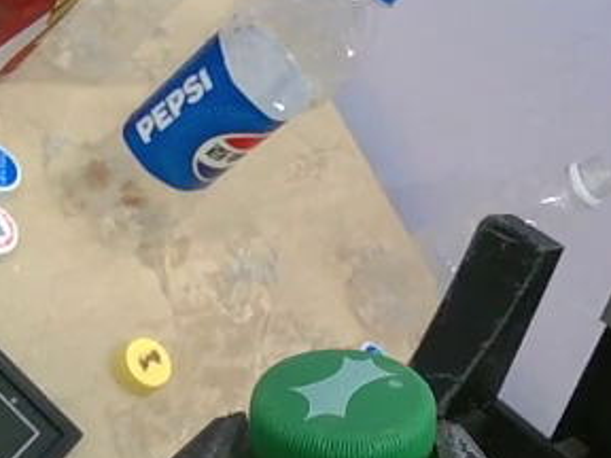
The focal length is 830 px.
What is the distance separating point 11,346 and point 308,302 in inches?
9.24

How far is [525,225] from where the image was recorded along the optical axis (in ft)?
0.663

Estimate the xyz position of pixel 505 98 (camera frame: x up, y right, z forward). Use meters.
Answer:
(0.110, 0.171, 0.703)

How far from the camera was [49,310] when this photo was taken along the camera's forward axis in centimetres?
43.7

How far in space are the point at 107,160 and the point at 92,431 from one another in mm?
142

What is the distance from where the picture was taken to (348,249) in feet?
2.187

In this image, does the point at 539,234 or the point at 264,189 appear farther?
the point at 264,189

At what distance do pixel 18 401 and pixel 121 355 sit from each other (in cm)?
7.8

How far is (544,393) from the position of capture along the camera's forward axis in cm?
72.6

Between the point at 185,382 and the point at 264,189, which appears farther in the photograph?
the point at 264,189

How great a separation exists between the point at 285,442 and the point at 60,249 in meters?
0.365

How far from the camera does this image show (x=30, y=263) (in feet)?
1.453

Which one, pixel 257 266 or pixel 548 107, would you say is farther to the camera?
pixel 548 107

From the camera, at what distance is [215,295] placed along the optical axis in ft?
1.737

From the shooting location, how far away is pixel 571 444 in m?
0.207

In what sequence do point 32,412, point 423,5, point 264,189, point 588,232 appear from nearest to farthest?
point 32,412, point 264,189, point 588,232, point 423,5

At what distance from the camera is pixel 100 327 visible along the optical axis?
1.491 ft

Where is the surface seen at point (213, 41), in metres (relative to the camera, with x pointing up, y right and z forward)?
(0.090, -0.044, 0.414)

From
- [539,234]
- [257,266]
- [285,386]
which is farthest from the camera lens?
[257,266]

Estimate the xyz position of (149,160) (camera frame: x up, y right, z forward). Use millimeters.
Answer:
(35, -79, 440)

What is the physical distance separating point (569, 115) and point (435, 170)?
13.0cm

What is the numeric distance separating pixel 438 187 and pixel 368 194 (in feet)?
0.221

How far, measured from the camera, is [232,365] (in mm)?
508
